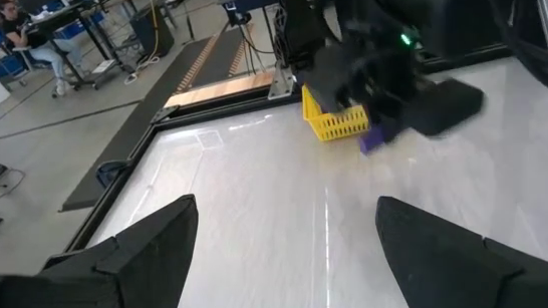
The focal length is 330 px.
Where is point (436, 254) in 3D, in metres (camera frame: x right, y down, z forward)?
(0.038, 0.024, 0.079)

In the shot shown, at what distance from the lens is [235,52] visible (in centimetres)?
343.7

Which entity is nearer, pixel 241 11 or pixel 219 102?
pixel 219 102

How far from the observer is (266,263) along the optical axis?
38.8cm

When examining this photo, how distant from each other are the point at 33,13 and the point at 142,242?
190.11 inches

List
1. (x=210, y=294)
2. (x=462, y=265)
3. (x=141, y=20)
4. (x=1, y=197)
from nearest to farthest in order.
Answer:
(x=462, y=265), (x=210, y=294), (x=1, y=197), (x=141, y=20)

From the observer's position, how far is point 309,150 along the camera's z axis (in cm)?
52.4

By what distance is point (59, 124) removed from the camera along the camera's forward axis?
144.07 inches

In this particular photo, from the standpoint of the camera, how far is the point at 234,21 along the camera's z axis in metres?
1.097

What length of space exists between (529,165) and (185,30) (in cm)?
506.8

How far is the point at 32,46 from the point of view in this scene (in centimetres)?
391.1

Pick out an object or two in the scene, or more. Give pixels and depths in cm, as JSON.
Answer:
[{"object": "desk", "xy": [57, 19], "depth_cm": 375.3}]

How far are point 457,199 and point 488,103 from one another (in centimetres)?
19.4

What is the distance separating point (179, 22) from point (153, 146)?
488.6 centimetres

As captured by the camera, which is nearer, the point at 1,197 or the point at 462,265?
the point at 462,265

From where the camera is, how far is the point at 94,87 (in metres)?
4.324

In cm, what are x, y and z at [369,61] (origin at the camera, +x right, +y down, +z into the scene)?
(8.4, -8.1, 29.0)

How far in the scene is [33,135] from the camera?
12.027 feet
